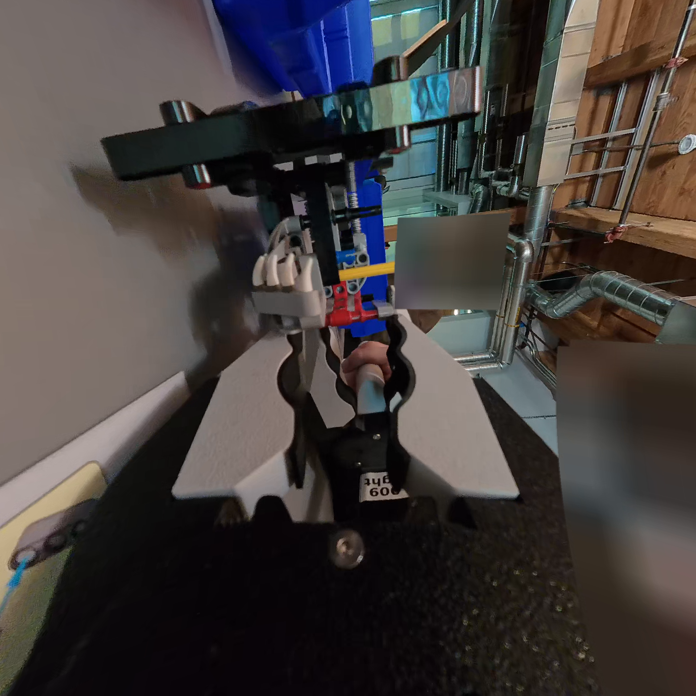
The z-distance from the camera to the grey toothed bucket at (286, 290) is 0.103 metres.
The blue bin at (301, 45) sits 0.182 metres from the camera.
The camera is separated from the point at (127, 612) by 0.043 metres.
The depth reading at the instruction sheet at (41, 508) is 0.058 metres.
